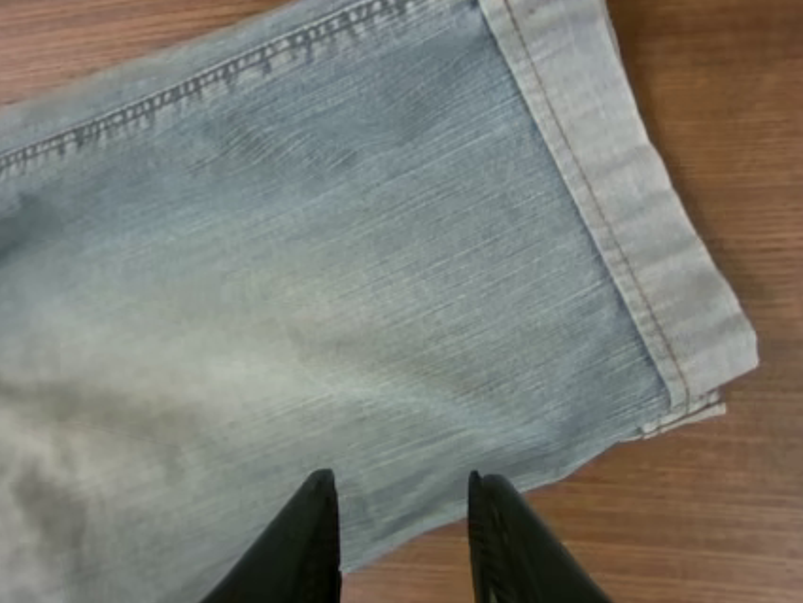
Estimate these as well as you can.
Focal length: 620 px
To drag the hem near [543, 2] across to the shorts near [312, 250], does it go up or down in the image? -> down
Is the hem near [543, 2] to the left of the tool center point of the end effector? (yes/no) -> no
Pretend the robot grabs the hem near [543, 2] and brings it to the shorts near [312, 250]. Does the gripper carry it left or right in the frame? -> left
